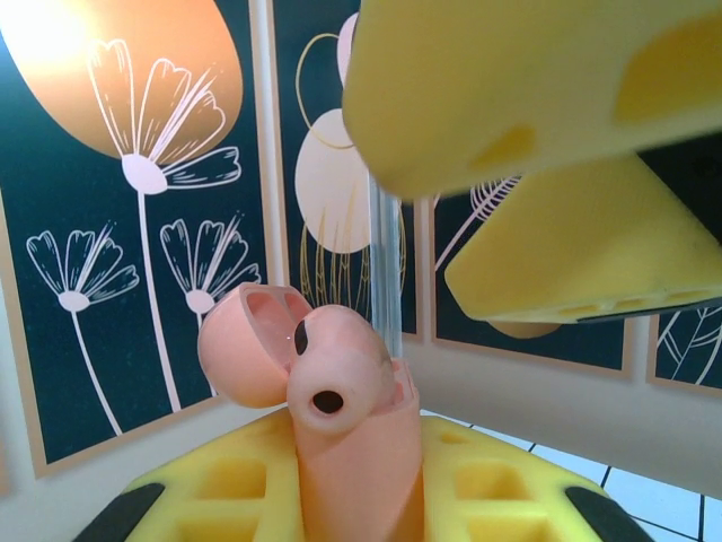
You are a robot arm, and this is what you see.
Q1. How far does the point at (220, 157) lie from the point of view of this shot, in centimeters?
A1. about 59.5cm

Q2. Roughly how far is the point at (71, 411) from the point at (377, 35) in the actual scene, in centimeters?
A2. about 55.8cm

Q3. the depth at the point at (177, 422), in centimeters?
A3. about 57.1cm

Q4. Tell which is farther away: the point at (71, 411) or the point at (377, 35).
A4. the point at (71, 411)

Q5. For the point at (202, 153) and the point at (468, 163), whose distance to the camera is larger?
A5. the point at (202, 153)

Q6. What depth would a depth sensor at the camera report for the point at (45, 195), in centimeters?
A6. about 44.3cm

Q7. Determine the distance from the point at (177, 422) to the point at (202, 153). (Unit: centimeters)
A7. about 34.9cm

